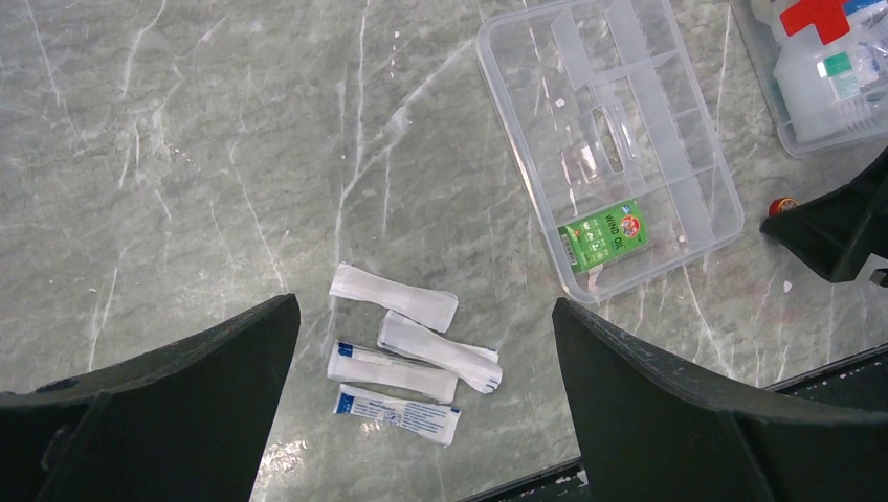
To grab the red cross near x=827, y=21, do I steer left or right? right
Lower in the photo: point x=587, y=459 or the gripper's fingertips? point x=587, y=459
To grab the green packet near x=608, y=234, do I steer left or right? right
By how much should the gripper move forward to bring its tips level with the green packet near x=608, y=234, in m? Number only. 0.130
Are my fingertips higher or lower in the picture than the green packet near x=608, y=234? lower
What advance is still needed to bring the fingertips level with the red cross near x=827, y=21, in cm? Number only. 24.9
